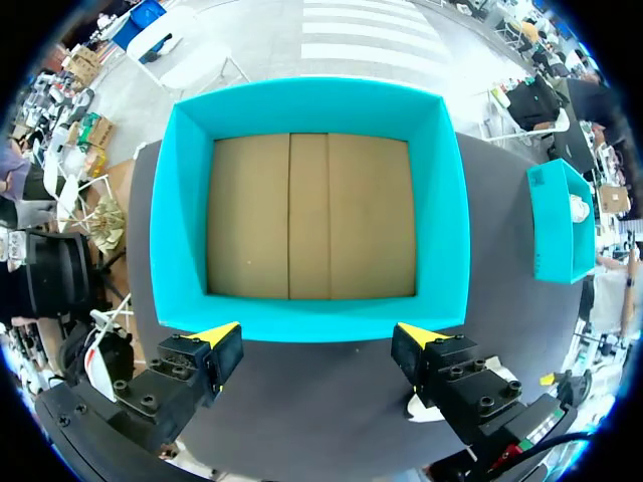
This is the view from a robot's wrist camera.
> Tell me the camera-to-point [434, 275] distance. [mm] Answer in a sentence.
The depth is 275 mm.
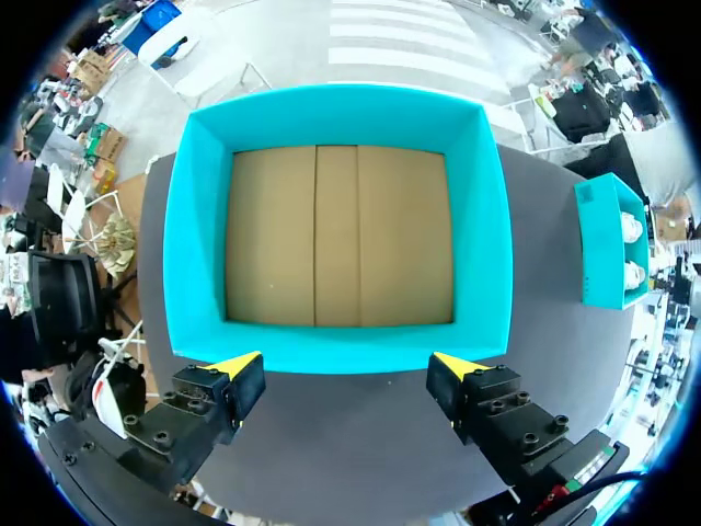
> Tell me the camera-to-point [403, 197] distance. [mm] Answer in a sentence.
The depth is 332 mm.
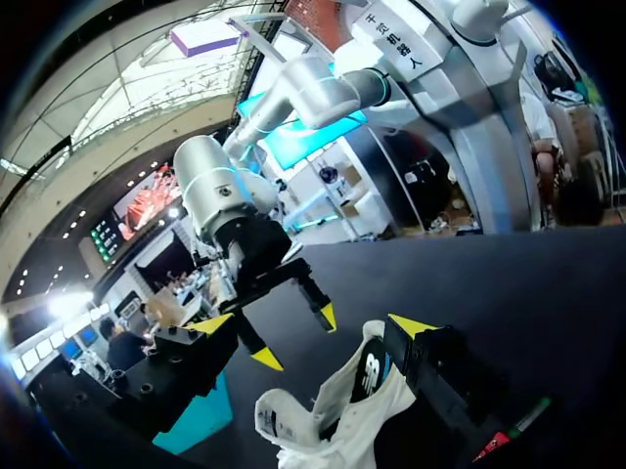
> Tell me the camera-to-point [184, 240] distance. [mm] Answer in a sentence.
The depth is 5218 mm.
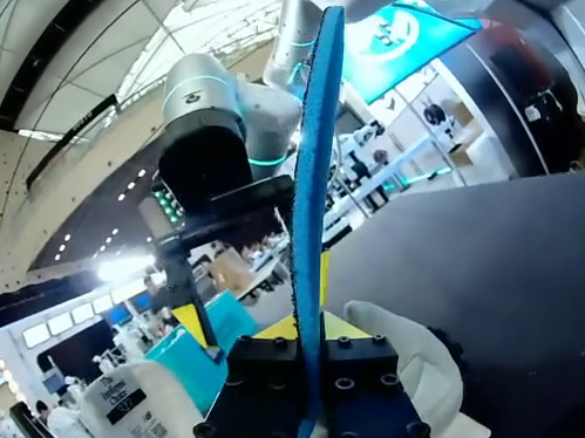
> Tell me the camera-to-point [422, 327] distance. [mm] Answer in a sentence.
The depth is 111 mm.
